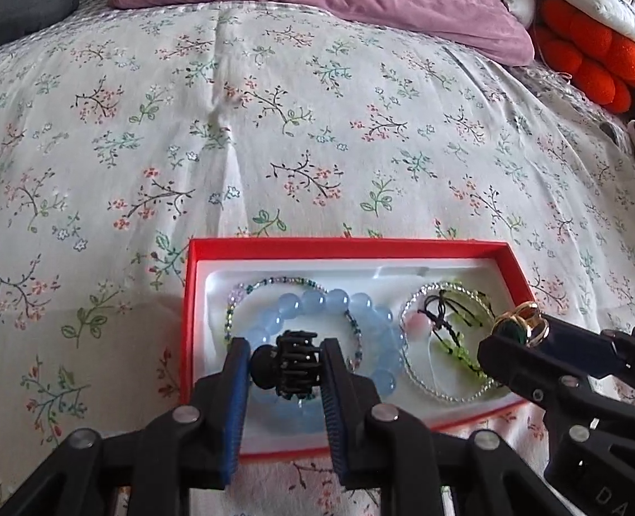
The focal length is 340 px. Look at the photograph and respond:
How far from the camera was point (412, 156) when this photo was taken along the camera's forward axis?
289 millimetres

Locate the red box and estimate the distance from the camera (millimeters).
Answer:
(352, 245), 163 millimeters

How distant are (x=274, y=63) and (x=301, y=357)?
0.290 m

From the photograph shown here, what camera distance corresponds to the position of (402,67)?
34.4 cm

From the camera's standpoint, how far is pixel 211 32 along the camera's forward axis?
0.303 m

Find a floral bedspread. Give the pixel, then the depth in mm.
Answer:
[240,135], 259 mm

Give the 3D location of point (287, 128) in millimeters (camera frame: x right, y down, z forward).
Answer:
(-24, -109, 275)

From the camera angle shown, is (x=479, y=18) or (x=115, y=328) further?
(x=479, y=18)

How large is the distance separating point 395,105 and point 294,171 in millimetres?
152

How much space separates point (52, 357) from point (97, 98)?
0.243 metres

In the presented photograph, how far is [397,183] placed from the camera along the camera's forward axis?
0.877 feet

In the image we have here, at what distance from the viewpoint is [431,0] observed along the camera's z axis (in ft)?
1.546

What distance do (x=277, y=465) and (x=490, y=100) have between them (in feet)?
1.451

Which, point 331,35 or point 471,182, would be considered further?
point 331,35

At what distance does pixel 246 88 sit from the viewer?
0.905ft

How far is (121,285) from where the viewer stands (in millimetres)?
172

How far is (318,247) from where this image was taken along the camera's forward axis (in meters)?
0.160

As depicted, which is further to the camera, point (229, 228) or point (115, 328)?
point (229, 228)

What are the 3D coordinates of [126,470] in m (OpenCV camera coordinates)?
(-0.043, 0.049, 0.059)

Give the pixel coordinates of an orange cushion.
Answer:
(595, 52)

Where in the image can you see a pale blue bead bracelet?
[369, 312]
